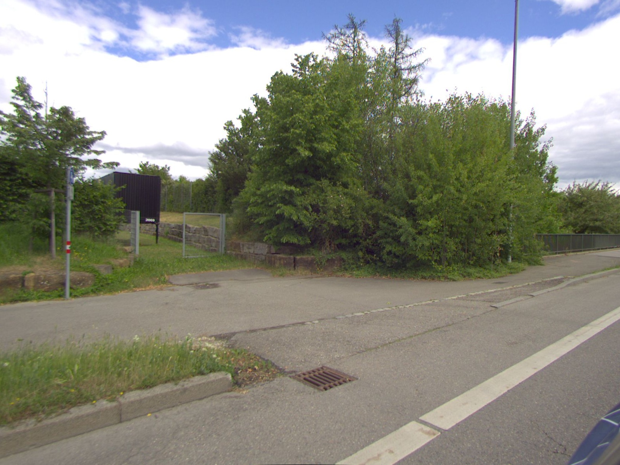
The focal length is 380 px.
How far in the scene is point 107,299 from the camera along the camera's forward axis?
28.4 ft

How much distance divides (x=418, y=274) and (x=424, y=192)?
8.66ft

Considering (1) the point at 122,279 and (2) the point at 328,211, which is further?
(2) the point at 328,211

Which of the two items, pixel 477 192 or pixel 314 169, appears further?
pixel 314 169

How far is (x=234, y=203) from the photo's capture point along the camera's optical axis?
17711mm

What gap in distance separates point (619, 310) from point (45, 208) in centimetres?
1322

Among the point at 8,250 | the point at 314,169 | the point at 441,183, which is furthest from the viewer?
the point at 314,169

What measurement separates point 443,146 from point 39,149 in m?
11.9

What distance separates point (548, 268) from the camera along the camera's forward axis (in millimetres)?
13655

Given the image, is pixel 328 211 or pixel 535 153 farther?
pixel 535 153

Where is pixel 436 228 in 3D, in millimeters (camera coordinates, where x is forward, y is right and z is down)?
(12383, 4056, -140)

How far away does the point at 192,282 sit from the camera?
11.4 meters

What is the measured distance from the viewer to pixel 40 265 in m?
9.43

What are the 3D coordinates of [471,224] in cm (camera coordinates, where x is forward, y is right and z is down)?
(1424, 595, -27)

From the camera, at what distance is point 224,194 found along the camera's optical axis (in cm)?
3200

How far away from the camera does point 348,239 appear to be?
573 inches

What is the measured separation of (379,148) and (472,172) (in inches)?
246

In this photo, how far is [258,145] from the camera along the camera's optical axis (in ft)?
48.1

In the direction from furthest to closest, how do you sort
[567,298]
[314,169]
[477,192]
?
1. [314,169]
2. [477,192]
3. [567,298]

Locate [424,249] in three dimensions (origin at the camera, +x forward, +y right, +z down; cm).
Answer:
(1270, 374, 55)

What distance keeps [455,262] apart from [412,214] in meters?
2.19

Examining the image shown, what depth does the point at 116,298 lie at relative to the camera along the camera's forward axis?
28.5 ft

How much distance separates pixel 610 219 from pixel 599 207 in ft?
4.93
